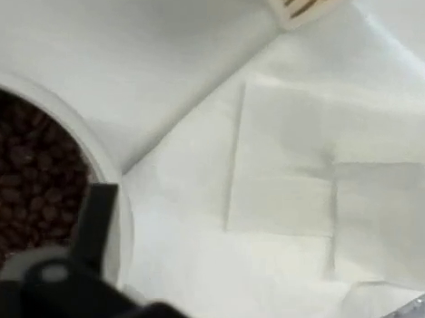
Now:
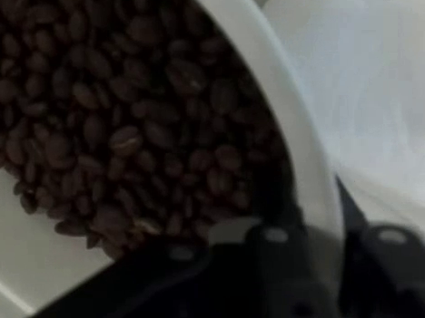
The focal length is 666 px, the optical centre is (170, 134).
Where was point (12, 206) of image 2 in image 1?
out of view
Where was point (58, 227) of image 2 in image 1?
out of view
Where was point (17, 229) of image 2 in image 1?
out of view
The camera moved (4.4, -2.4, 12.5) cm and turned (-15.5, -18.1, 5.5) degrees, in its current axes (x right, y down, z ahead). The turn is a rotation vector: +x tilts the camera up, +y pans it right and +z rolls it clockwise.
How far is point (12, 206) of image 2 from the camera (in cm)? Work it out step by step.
Same point in image 1: out of view, so can't triangulate
Depth ≈ 21.4 cm
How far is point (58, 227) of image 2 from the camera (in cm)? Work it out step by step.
Same point in image 1: out of view, so can't triangulate
Depth ≈ 21.0 cm
